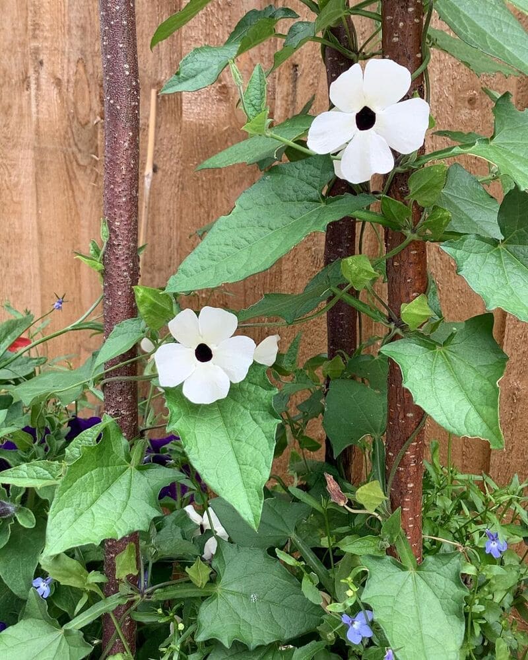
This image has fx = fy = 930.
**Question:** The green leaf at pixel [265, 225] is less than 14 centimetres from camera, true? Write 1 for yes and 0 for no.
**Answer:** 0

**Question:** Pixel [340, 326] is further than the white petal at pixel [404, 125] by how much (cm)? Tell me briefly.
**Answer:** Around 15.5 centimetres deeper.

**Question:** Tell me if the white flower at pixel [369, 120] is nearer to the camera than 20 centimetres. Write 1 for yes and 0 for no.
**Answer:** 0

**Question:** How far is pixel [415, 379] from the white petal at pixel [404, 125] (cm)? Tell me briefly.
**Answer:** Close to 8.3 centimetres.

**Question:** What is the depth value of pixel [267, 437] (cm)? Tell me briefly.
**Answer:** That's 32.0 centimetres.

**Question:** How far are the white flower at pixel [369, 120] and the green leaf at pixel [265, 225] from each other (cm)? Tell me briefly.
**Answer:** I'd say 4.9 centimetres.

**Question:** Along the viewing direction, how far away is pixel [415, 379] (cm)? Tell me briefly.
**Answer:** Looks like 30.5 centimetres.

